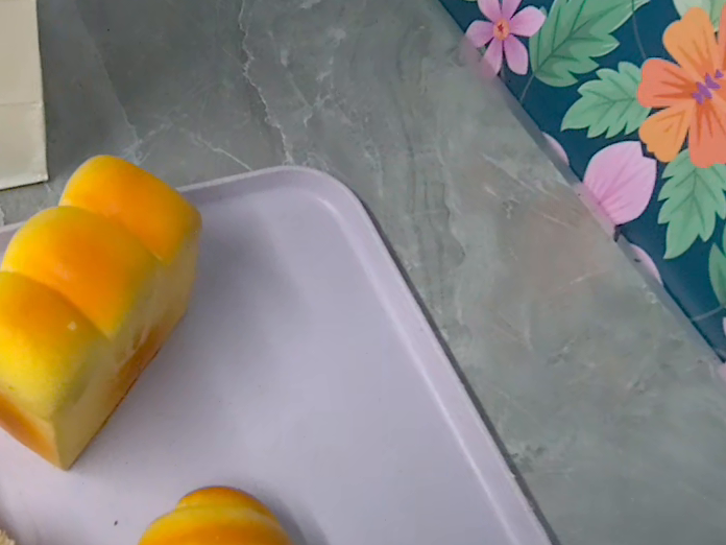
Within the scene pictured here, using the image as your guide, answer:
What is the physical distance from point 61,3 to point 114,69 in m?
0.06

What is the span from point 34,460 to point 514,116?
35.2 centimetres

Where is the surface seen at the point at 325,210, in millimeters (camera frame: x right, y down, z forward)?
(-22, -30, 376)

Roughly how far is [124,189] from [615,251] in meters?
0.29

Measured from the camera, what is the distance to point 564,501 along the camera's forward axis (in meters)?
0.33

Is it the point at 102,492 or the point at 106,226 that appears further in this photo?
the point at 102,492

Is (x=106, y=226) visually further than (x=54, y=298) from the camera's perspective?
Yes

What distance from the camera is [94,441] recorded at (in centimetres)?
26.6

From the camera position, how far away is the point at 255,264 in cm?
34.2

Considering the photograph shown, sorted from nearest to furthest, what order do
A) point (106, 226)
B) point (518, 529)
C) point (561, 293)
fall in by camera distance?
point (106, 226) → point (518, 529) → point (561, 293)

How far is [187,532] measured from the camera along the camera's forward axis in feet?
0.71

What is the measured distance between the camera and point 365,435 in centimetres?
31.3

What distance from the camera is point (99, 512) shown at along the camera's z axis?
0.25 m

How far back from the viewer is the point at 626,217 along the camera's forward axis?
0.46m

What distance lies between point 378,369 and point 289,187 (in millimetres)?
104

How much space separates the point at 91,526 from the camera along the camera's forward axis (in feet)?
0.81

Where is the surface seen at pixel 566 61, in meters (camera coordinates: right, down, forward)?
(0.114, -0.116, 0.465)
